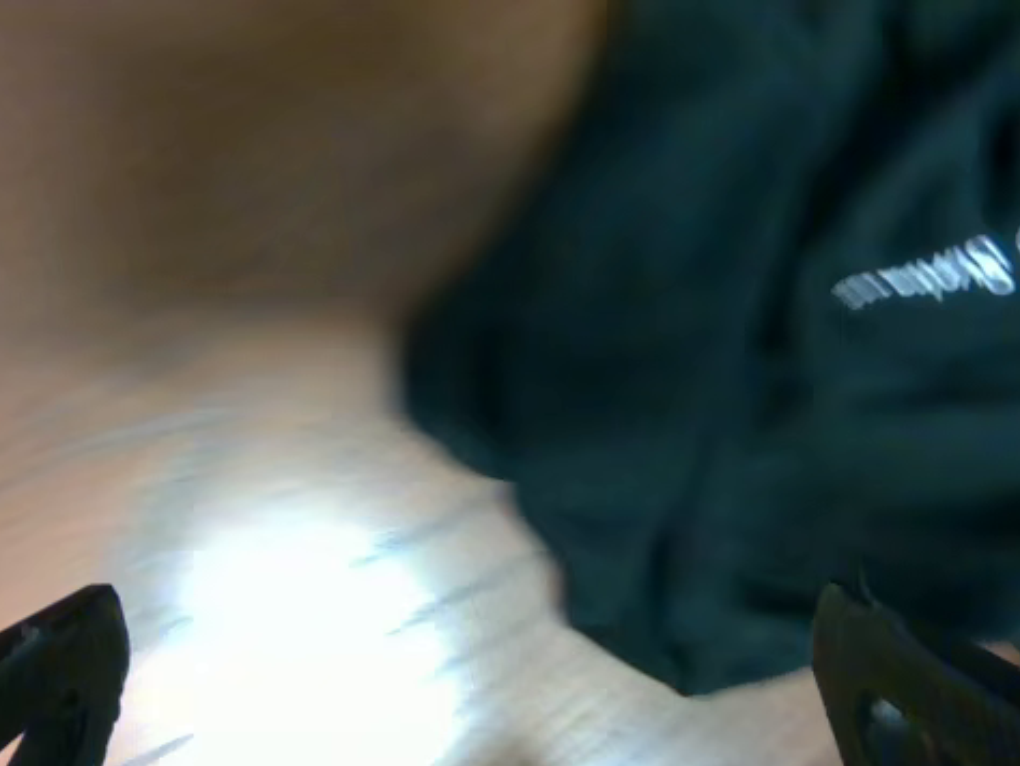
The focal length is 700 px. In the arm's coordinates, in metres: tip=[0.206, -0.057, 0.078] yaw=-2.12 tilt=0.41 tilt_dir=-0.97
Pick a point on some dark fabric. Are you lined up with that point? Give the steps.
Dark fabric: pixel (782, 351)
Where the gripper would land: (402, 495)
Error right in the picture ≈ 0.108 m
Error up in the picture ≈ 0.039 m
Picture right, in the arm's axes = (cos(yaw), sin(yaw)) = (cos(-2.12), sin(-2.12)) = (-0.522, -0.853)
Picture up, in the arm's axes = (-sin(yaw), cos(yaw)) = (0.853, -0.522)
Move = error right · picture right + error up · picture up = 0.108 · (-0.522, -0.853) + 0.039 · (0.853, -0.522) = (-0.023, -0.112) m
New position = tip + move = (0.206, -0.057) + (-0.023, -0.112) = (0.183, -0.169) m
Distance to move = √((-0.023)² + (-0.112)²) = 0.114 m
Lined up (within 0.02 m)? 0.114 ≥ 0.02, so no
